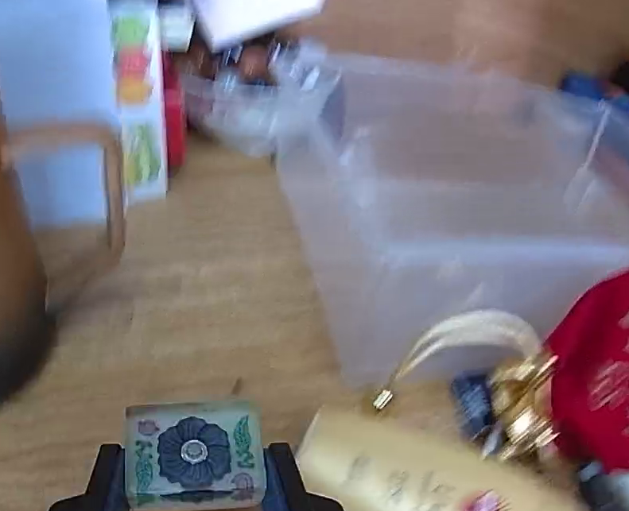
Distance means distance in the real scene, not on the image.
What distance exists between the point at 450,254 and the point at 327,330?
3.24 inches

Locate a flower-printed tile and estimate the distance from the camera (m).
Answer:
(195, 462), 0.104 m

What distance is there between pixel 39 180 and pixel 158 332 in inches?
4.24

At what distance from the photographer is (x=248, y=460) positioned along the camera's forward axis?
0.350 ft

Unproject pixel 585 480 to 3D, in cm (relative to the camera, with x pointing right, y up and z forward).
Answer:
(10.1, -7.1, 14.0)

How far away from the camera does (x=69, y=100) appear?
0.664 ft

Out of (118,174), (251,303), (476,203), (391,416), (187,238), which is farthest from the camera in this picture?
(476,203)

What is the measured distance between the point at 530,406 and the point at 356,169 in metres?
0.19

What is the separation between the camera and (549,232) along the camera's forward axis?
0.993 feet

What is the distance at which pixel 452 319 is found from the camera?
0.16 meters

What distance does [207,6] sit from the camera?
249 mm

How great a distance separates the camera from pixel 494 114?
0.967ft

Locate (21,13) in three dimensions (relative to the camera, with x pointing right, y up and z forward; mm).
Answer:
(-117, 113, 167)

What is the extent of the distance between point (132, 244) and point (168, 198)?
0.141ft

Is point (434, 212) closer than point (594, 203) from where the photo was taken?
Yes

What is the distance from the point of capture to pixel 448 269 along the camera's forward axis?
141 millimetres

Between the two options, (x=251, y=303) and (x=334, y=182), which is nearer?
(x=334, y=182)

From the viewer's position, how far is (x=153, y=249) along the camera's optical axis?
8.94 inches
